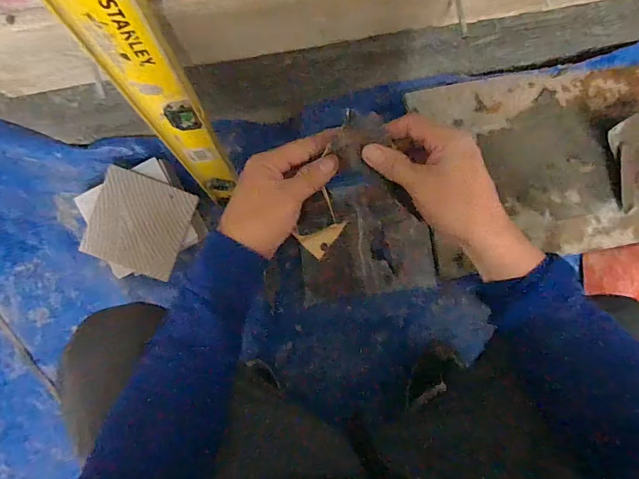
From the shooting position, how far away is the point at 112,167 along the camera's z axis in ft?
2.04

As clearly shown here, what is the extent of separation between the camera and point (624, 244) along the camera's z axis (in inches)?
28.14

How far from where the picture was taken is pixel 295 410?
0.45m

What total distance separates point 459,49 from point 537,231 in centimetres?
35.4

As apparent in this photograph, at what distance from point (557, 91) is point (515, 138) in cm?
11.1

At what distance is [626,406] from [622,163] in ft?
1.59

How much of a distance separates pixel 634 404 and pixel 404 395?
0.676 ft

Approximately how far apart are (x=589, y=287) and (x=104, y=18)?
2.658 ft

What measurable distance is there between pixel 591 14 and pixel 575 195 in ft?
0.98

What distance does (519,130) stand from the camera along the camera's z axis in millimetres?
689

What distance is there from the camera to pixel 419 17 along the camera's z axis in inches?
15.74

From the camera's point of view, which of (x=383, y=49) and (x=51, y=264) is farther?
(x=51, y=264)

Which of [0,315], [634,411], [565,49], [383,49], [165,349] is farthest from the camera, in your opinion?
[0,315]

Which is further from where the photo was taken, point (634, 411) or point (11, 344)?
point (11, 344)

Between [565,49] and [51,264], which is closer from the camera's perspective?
[565,49]

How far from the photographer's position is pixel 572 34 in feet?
1.91

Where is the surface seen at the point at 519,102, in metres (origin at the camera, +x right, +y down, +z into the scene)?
(0.348, -0.238, 0.685)

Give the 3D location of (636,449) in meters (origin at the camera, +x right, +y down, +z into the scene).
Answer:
(0.264, 0.175, 0.328)

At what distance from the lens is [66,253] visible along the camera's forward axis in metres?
0.69

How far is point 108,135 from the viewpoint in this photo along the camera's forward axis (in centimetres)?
65.3

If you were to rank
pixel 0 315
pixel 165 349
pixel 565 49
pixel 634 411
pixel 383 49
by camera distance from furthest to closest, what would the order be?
pixel 0 315 > pixel 565 49 > pixel 383 49 > pixel 165 349 > pixel 634 411

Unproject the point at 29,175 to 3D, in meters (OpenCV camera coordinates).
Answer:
(-0.505, -0.111, 0.683)

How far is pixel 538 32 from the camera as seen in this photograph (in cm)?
54.8
